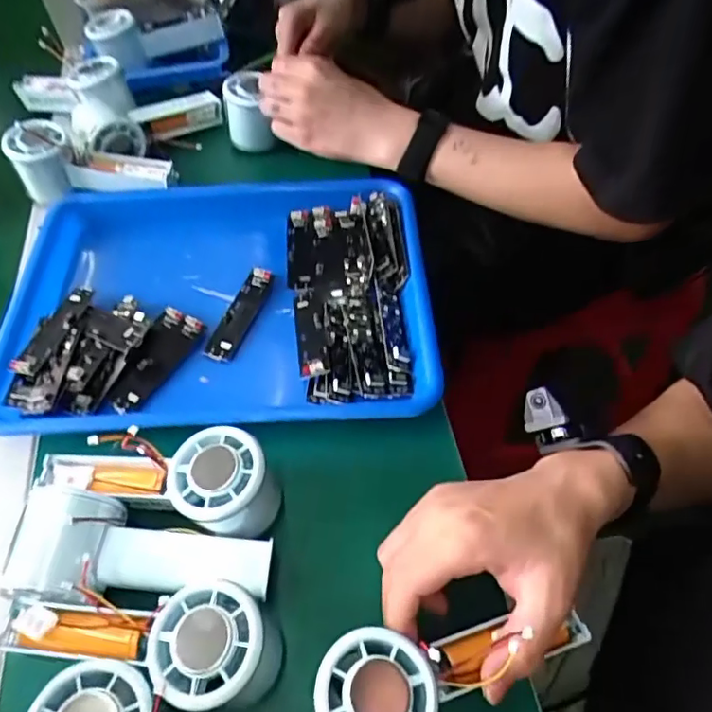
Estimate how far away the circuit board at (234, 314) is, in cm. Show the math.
Edges: (268, 269), (214, 360)
Real size ≈ 8.6 cm
Size in pixels = √((268 - 214)² + (360 - 269)²) = 106 px
Focal length ≈ 550 px
Distance from the camera = focal length · real size / size in pixels = 550 · 8.6 / 106 = 44.6 cm
